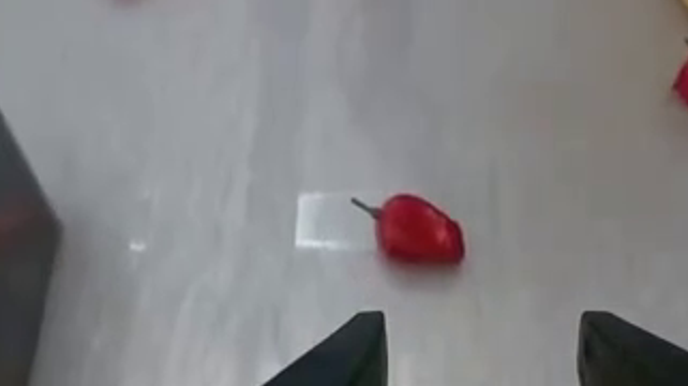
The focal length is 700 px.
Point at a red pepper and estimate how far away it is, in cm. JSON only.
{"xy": [421, 228], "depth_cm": 28.4}
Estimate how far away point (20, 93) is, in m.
0.34
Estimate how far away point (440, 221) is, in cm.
28.7
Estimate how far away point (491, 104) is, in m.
0.34
